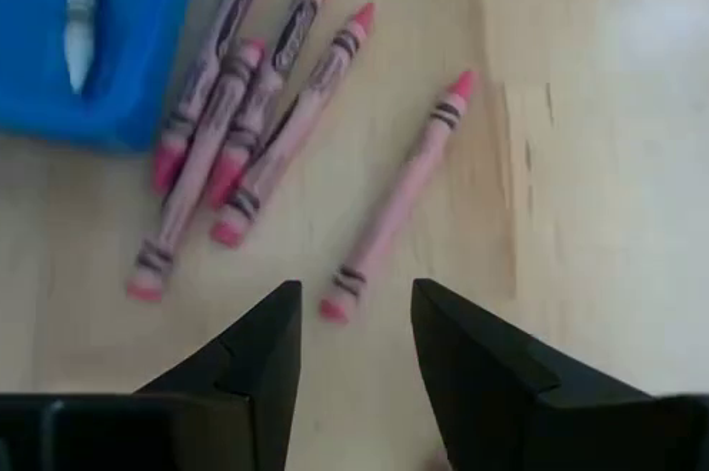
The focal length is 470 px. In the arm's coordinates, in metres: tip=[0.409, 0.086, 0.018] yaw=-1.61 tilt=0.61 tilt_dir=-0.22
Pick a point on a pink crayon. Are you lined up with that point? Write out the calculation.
Pink crayon: at (348, 284)
Where the gripper would land if lowered vertically: (347, 301)
Error right in the picture ≈ 0.001 m
Error up in the picture ≈ 0.005 m
Picture right, in the arm's axes = (cos(yaw), sin(yaw)) = (cos(-1.61), sin(-1.61)) = (-0.039, -0.999)
Picture up, in the arm's axes = (-sin(yaw), cos(yaw)) = (0.999, -0.039)
Move = error right · picture right + error up · picture up = 0.001 · (-0.039, -0.999) + 0.005 · (0.999, -0.039) = (0.005, -0.001) m
Goal = tip + move = (0.409, 0.086) + (0.005, -0.001) = (0.414, 0.085) m
Distance to move = √(0.005² + (-0.001)²) = 0.005 m
Lined up (within 0.02 m)? 0.005 < 0.02, so yes
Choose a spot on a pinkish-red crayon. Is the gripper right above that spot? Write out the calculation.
Pinkish-red crayon: at (250, 130)
Where the gripper would land if lowered vertically: (347, 301)
Error right in the picture ≈ -0.028 m
Error up in the picture ≈ 0.049 m
Picture right, in the arm's axes = (cos(yaw), sin(yaw)) = (cos(-1.61), sin(-1.61)) = (-0.039, -0.999)
Picture up, in the arm's axes = (-sin(yaw), cos(yaw)) = (0.999, -0.039)
Move = error right · picture right + error up · picture up = -0.028 · (-0.039, -0.999) + 0.049 · (0.999, -0.039) = (0.050, 0.026) m
Goal = tip + move = (0.409, 0.086) + (0.050, 0.026) = (0.459, 0.112) m
Distance to move = √(0.050² + 0.026²) = 0.056 m
Lined up (within 0.02 m)? 0.056 ≥ 0.02, so no
